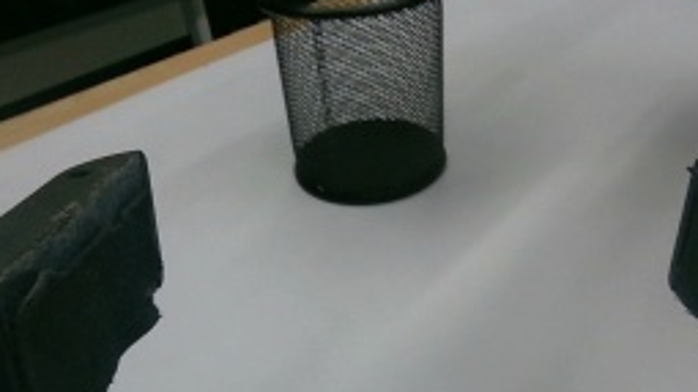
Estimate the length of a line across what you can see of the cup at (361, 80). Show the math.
Actual size ≈ 7.6 cm
Edge pixels: (284, 90), (442, 70)
Size in pixels = √((442 - 284)² + (90 - 70)²) = 159 px
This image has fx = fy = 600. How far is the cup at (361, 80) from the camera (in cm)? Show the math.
Distance = focal length × actual size / size in pixels = 600 × 7.6 / 159 = 28.7 cm
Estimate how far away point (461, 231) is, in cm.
27.6
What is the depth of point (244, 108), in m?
0.408
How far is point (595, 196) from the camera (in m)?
0.291
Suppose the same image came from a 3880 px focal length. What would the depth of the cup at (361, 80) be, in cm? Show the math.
Distance = focal length × actual size / size in pixels = 3880 × 7.6 / 159 = 185.5 cm
